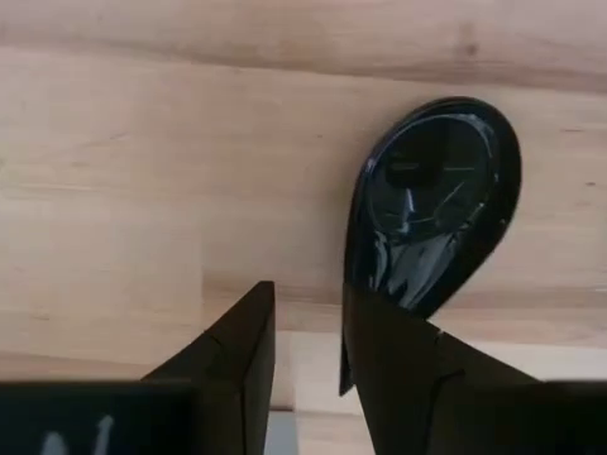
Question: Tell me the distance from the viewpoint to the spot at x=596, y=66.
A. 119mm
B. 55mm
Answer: A

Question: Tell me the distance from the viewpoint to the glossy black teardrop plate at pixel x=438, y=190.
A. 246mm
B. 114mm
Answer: B

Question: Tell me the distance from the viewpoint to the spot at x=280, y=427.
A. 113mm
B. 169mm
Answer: B

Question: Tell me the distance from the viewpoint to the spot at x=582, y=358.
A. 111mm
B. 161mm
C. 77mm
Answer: B

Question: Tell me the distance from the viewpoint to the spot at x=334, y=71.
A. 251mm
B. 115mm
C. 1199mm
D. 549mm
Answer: B

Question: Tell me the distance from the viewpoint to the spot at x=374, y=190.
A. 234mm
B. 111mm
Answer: B

